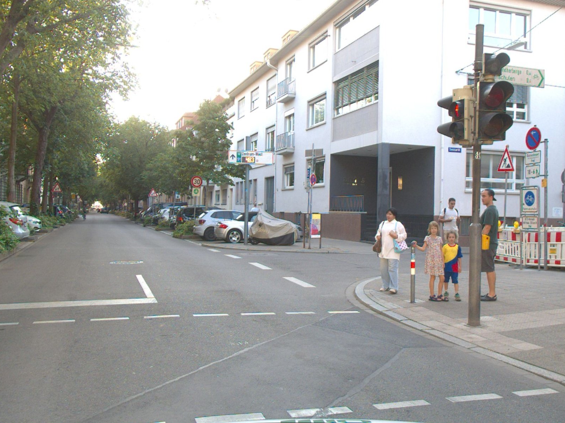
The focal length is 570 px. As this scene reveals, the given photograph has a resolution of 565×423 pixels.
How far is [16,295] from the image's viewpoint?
982 centimetres

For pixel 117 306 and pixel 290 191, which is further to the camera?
pixel 290 191

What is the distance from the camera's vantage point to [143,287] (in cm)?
1042

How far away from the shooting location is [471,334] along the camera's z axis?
7.30 meters

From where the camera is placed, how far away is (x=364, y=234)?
81.7ft

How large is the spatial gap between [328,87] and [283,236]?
9.43m

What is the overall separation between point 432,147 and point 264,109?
18.0m

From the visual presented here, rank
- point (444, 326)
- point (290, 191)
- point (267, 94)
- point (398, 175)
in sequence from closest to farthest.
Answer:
point (444, 326) < point (398, 175) < point (290, 191) < point (267, 94)

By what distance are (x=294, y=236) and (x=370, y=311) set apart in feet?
44.9

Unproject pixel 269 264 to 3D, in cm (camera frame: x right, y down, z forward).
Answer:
(-33, 132, 1493)

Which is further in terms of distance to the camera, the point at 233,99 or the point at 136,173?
the point at 136,173

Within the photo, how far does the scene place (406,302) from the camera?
937 centimetres

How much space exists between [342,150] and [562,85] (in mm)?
10424

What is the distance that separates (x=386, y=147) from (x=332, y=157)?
5386 millimetres

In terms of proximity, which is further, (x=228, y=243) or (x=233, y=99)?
(x=233, y=99)

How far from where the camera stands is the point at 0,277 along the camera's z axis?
12.2m

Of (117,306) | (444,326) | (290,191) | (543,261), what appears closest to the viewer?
(444,326)

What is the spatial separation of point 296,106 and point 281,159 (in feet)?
12.5

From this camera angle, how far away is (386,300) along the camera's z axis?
9.51 metres

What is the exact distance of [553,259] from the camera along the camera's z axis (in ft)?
48.7

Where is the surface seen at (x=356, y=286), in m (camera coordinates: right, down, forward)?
(1.47, 1.43, 11.27)

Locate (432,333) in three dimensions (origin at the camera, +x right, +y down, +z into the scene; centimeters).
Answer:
(194, 152, 737)

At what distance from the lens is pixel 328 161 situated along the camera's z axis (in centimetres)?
2852
